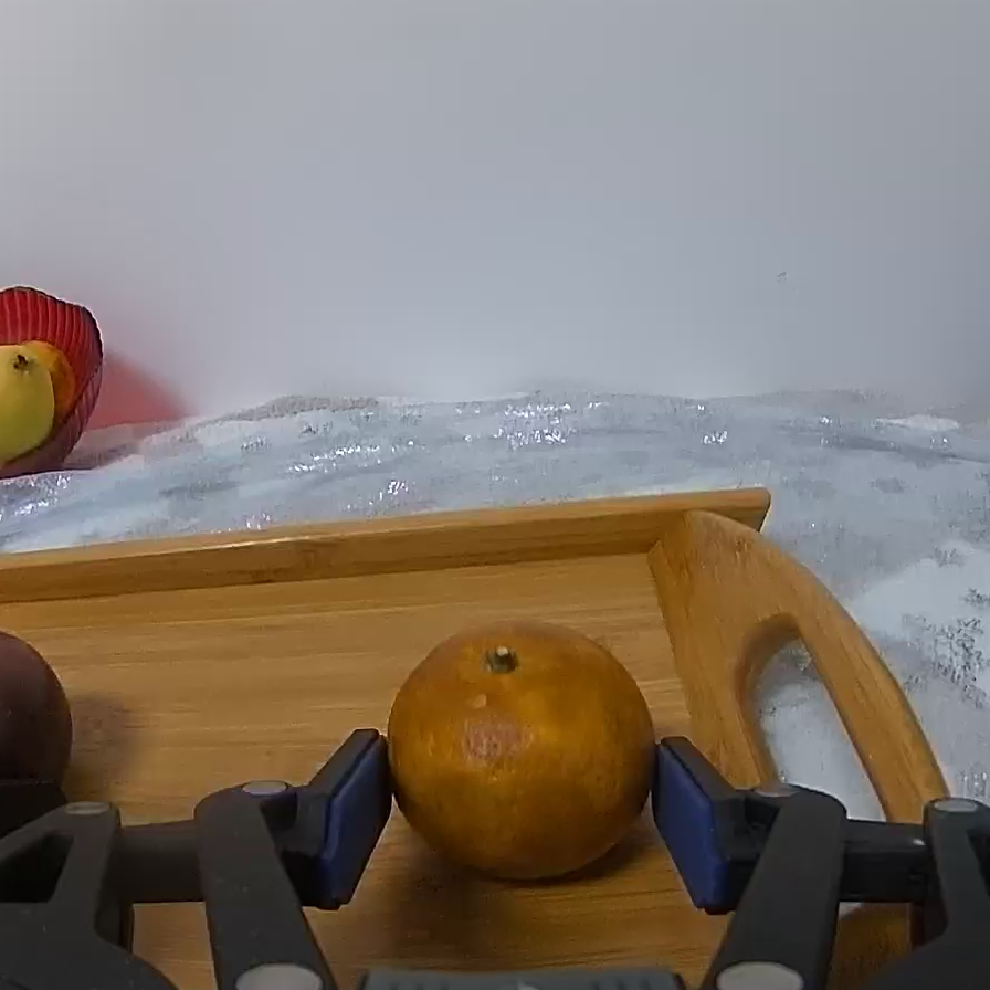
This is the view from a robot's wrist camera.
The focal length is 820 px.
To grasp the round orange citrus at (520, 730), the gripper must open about 5.0 centimetres.
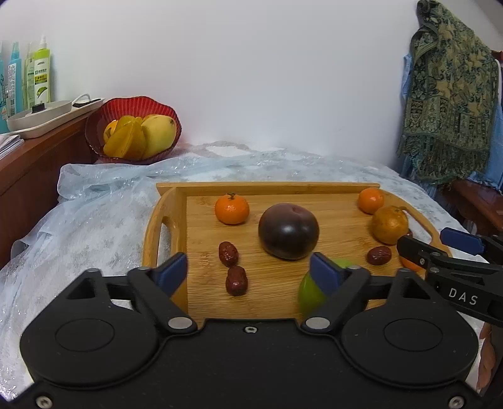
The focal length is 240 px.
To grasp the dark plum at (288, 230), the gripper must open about 6.3 centimetres.
